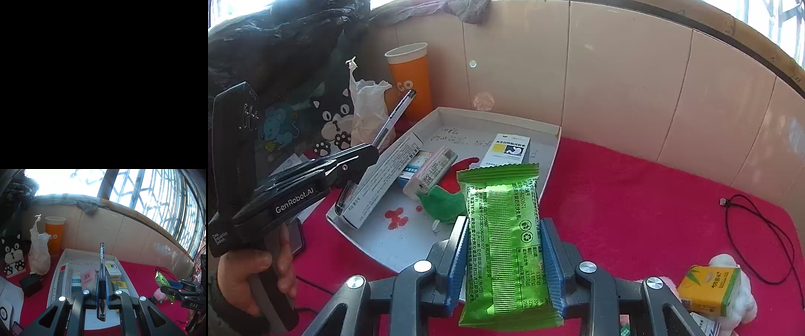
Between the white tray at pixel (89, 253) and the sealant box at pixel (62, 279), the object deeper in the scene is the white tray.
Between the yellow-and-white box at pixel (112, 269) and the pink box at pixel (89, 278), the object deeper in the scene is the yellow-and-white box.
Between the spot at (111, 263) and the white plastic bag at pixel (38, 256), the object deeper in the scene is the spot at (111, 263).
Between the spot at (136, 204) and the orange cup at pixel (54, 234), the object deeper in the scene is the spot at (136, 204).
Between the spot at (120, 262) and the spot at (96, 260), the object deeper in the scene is the spot at (120, 262).
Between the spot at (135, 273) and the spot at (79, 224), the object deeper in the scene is the spot at (135, 273).
